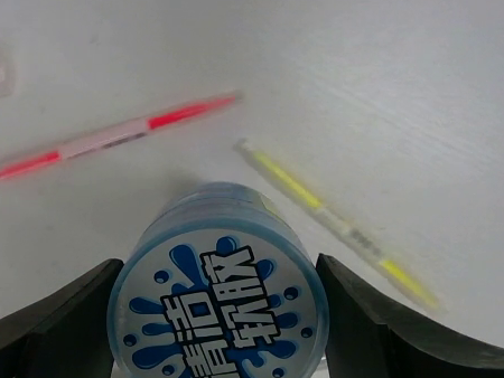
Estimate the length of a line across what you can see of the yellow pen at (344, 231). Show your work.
Actual span ≈ 15.2 cm
Edges: (238, 142), (438, 310)
Apparent span = √((438 - 238)² + (310 - 142)²) = 261 px
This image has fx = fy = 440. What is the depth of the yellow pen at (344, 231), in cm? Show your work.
Depth = focal length × actual span / apparent span = 440 × 15.2 / 261 = 25.6 cm
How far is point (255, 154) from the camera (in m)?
0.236
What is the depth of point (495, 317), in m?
0.262
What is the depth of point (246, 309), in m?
0.120
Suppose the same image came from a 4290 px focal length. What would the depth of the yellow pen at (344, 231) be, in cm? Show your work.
Depth = focal length × actual span / apparent span = 4290 × 15.2 / 261 = 249.8 cm
